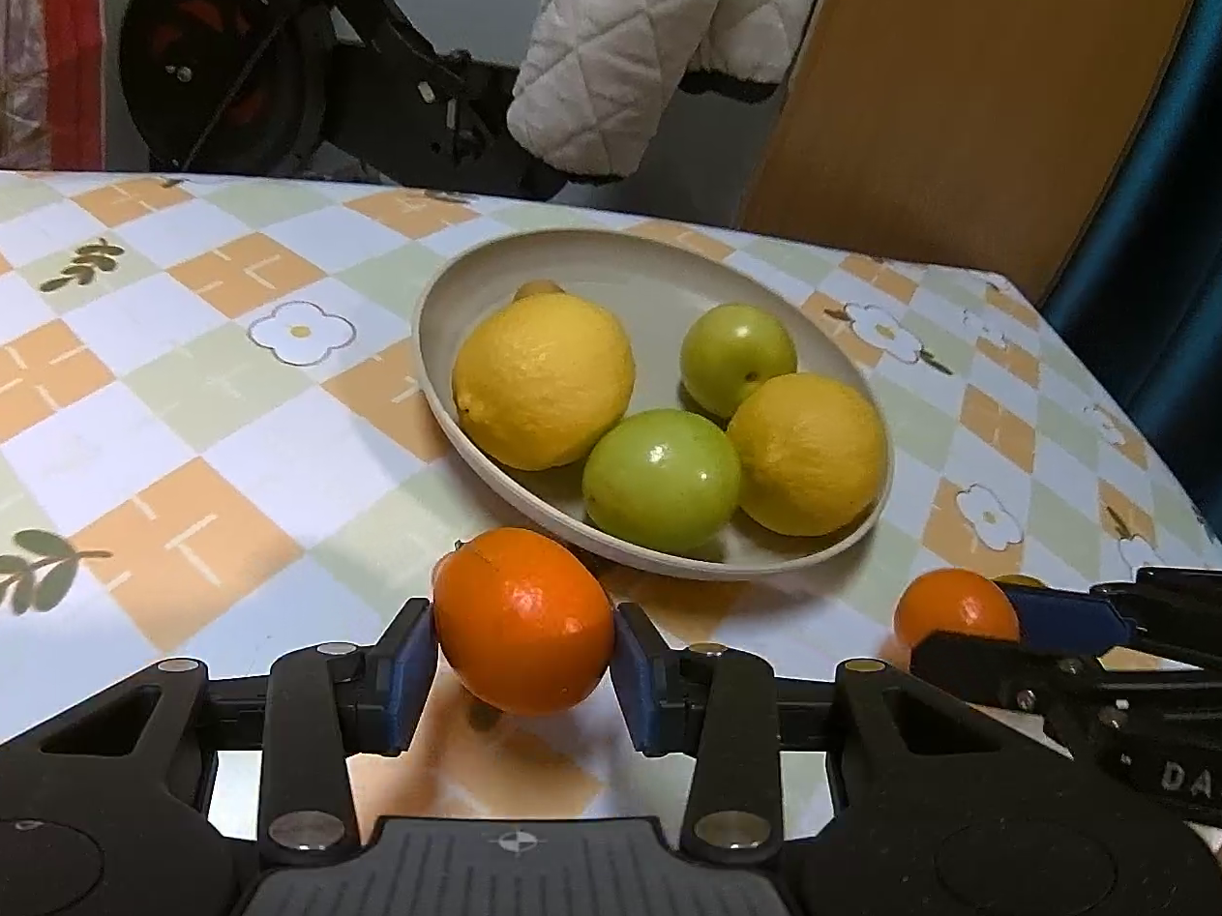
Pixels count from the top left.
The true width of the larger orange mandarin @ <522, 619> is 1.3 inches.
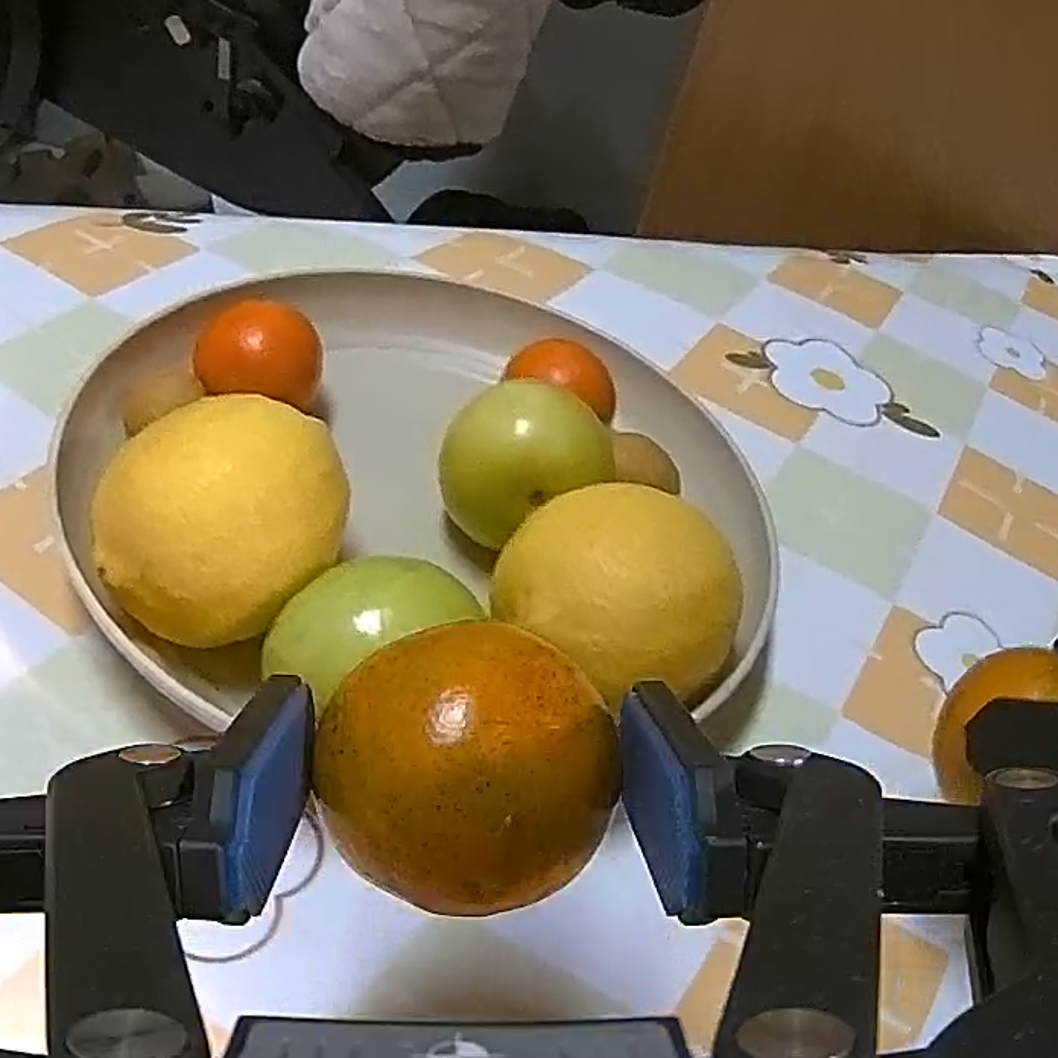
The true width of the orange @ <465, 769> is 1.5 inches.
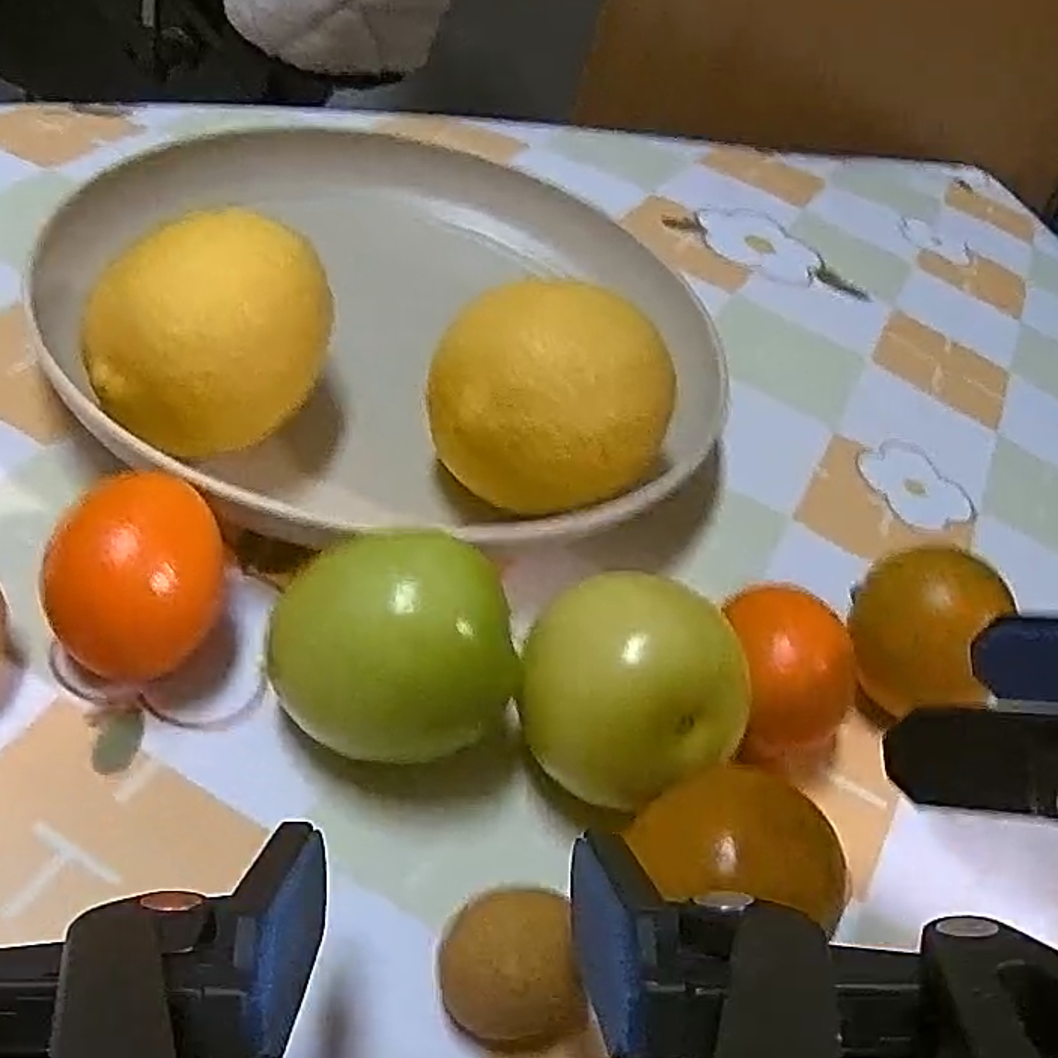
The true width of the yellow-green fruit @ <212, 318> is 2.3 inches.
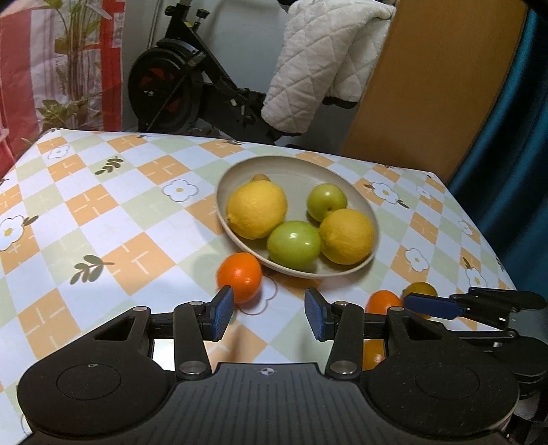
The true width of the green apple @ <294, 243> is 1.9 inches.
